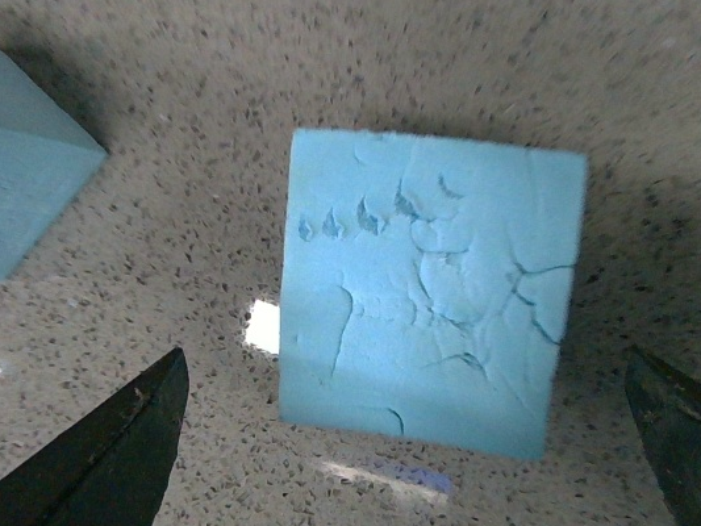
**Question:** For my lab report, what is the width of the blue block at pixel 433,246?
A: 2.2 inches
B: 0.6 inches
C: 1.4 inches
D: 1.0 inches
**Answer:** A: 2.2 inches

